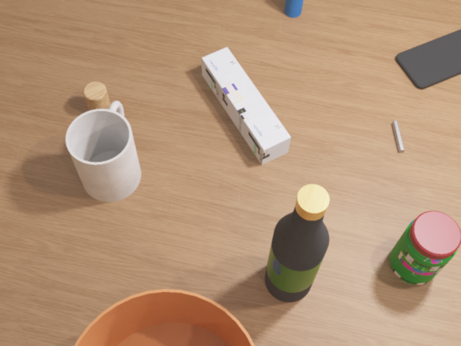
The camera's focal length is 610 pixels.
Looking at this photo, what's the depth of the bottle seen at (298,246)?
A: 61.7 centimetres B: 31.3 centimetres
A

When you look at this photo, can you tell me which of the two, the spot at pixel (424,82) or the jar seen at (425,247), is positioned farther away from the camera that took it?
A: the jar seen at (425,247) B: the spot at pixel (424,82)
B

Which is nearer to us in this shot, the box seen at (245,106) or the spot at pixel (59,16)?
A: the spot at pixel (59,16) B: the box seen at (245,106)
B

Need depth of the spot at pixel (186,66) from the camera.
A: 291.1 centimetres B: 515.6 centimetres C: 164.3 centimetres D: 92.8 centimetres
D

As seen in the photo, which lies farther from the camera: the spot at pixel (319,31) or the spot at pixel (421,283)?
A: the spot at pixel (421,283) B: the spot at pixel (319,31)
B

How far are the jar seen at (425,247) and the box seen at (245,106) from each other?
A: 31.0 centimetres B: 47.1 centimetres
A

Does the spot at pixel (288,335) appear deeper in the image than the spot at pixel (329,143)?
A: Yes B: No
B

